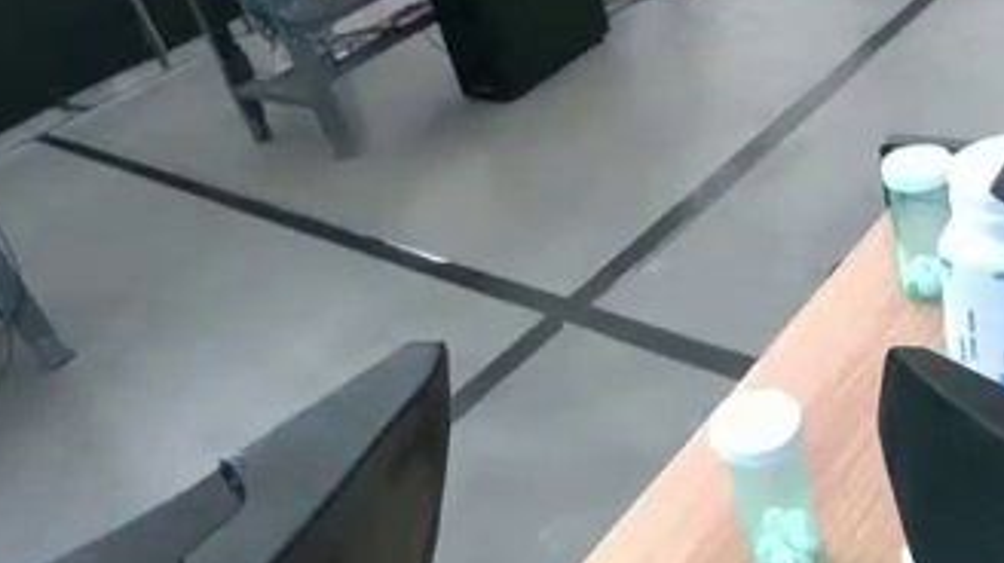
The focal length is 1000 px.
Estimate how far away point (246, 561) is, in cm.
6.1
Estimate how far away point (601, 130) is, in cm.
302.6
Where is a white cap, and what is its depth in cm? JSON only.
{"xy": [754, 417], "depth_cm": 29.4}
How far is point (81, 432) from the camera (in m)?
2.329
